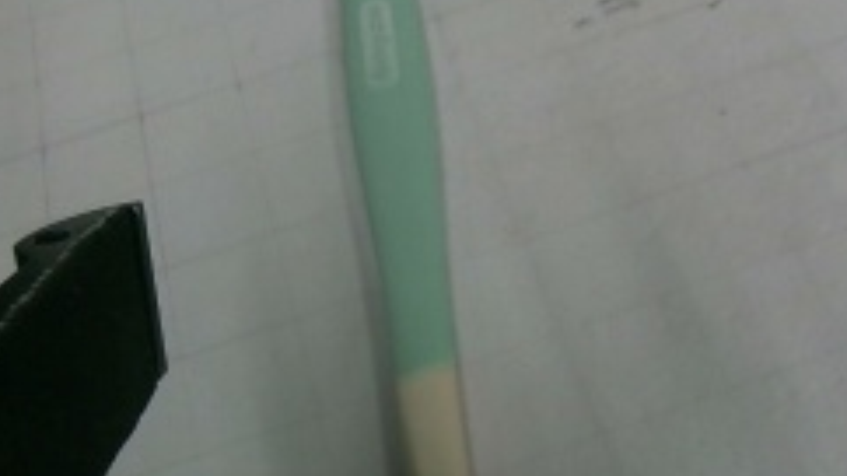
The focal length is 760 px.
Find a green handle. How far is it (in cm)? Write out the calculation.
Location: (390, 71)
Edges: (359, 158), (439, 148)
Span in pixels = √((439 − 359)² + (158 − 148)²) = 81 px
Real span ≈ 1.7 cm
Depth = focal length × real span ÷ span in pixels = 760 × 1.7 ÷ 81 = 16.0 cm
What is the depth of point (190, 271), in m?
0.157
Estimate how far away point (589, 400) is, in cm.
13.7
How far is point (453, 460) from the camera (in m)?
0.134
